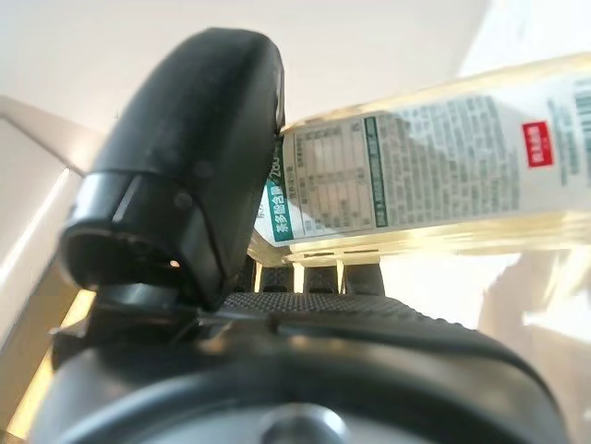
The distance between the lens and pixel x=175, y=38 is 31 centimetres.
From the viewpoint of this photo, pixel x=366, y=95 is 32 centimetres away.
Pixel x=366, y=95 and pixel x=175, y=38 are 22 centimetres apart.
The depth of pixel x=196, y=26 is 29 centimetres.
